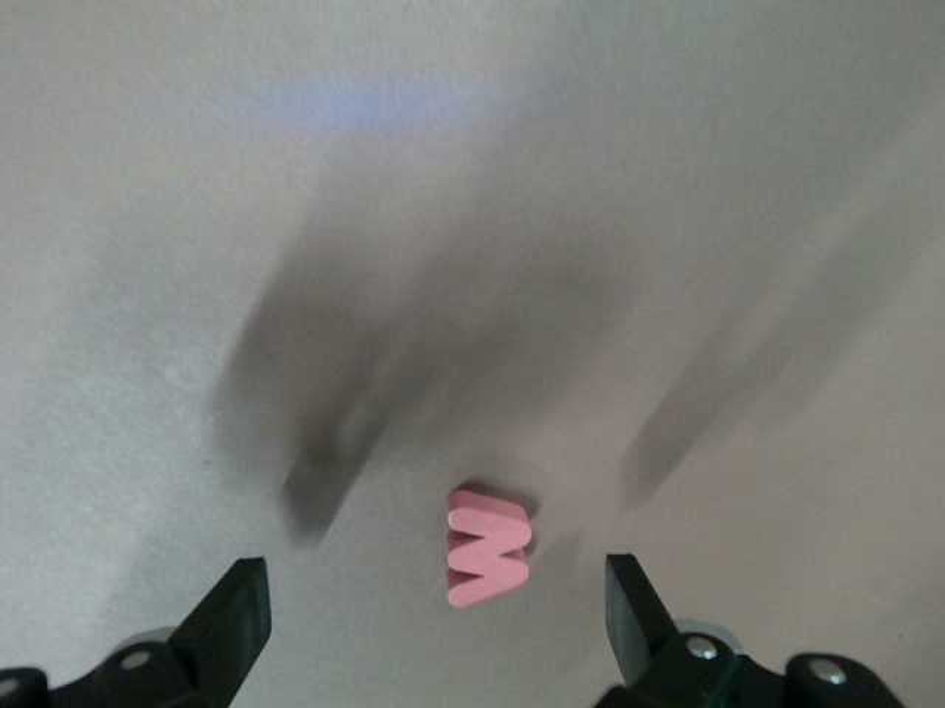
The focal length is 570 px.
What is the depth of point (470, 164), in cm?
13.0
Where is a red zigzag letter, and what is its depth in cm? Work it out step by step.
Pixel: (490, 534)
Edge pixels: (448, 547), (523, 547)
Apparent size = 523 - 448 = 75 px
Physical size ≈ 2.1 cm
Depth = focal length · physical size / apparent size = 570 · 2.1 / 75 = 16.0 cm
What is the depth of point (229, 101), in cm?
12.0
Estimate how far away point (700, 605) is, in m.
0.190
